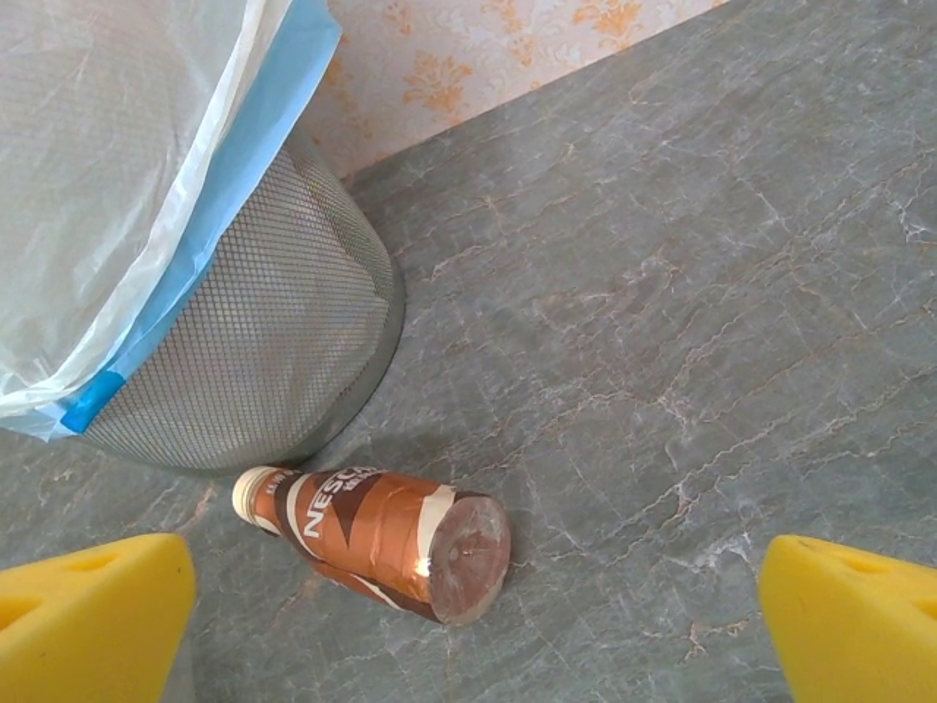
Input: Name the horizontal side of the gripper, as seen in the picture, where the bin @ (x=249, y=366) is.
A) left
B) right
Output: A
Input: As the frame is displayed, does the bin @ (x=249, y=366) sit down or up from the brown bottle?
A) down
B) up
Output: B
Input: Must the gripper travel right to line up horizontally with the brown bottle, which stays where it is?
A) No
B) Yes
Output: A
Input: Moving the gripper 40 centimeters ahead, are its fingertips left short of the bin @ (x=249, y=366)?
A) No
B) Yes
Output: A
